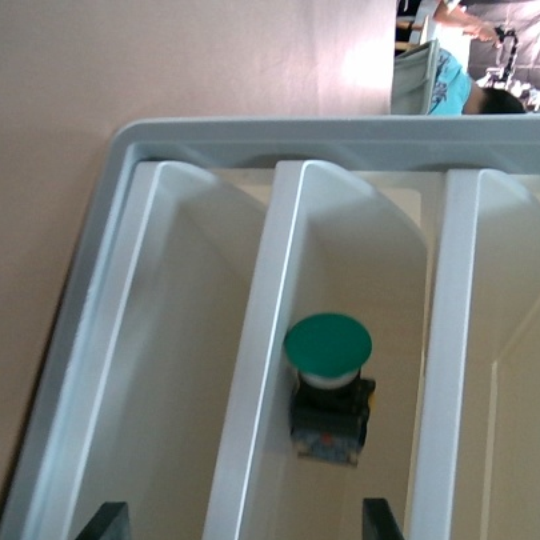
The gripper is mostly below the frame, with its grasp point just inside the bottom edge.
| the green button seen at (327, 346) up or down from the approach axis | up |
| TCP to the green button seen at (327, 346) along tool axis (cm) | 5.9 |
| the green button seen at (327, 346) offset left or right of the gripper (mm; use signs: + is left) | -30 |
